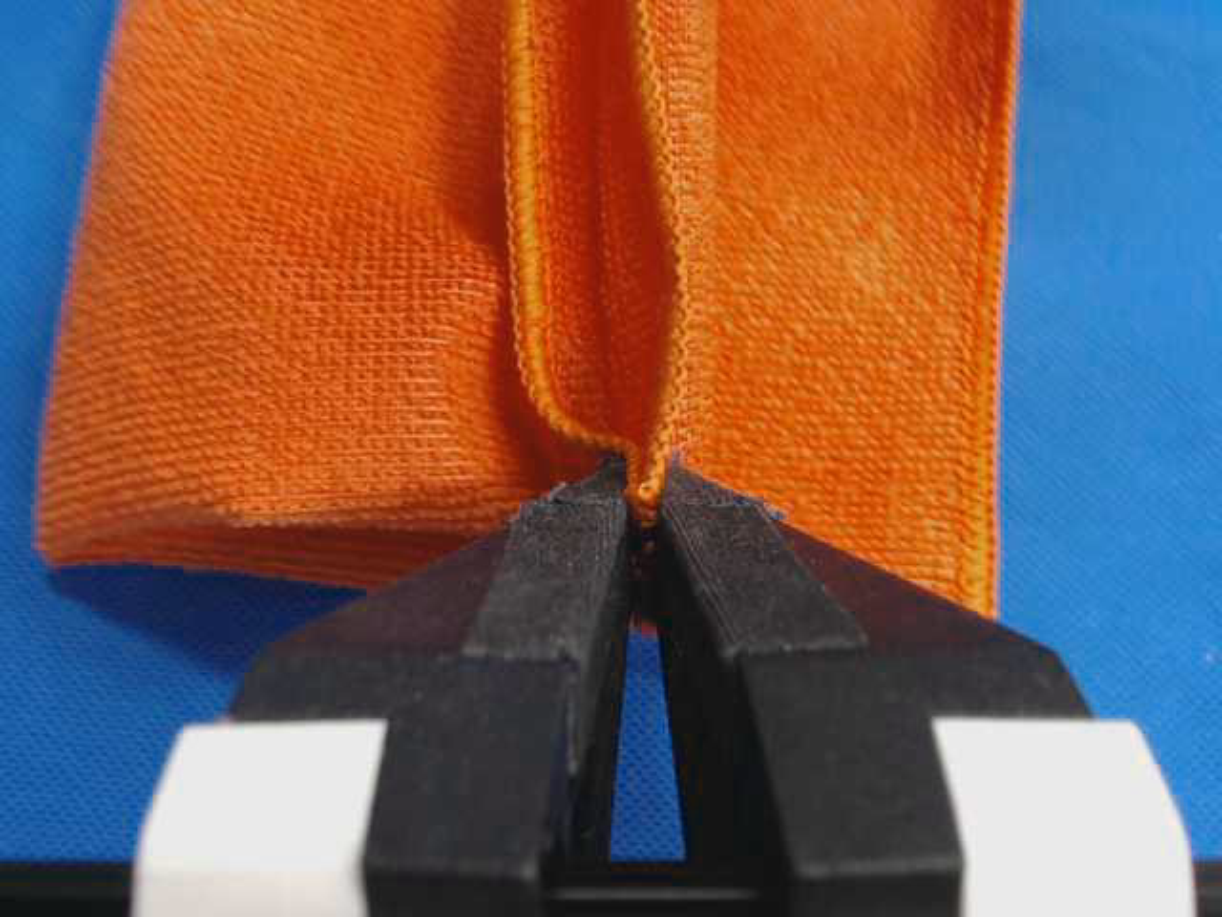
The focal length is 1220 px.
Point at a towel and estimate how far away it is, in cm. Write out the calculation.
Location: (417, 256)
Opposite edges: (73, 268), (1000, 306)
Span in pixels = √((1000 − 73)² + (306 − 268)²) = 928 px
Real span ≈ 14.3 cm
Depth = focal length × real span / span in pixels = 1220 × 14.3 / 928 = 18.8 cm
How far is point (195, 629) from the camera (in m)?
0.188
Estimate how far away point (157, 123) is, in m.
0.184
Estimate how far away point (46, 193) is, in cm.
20.8
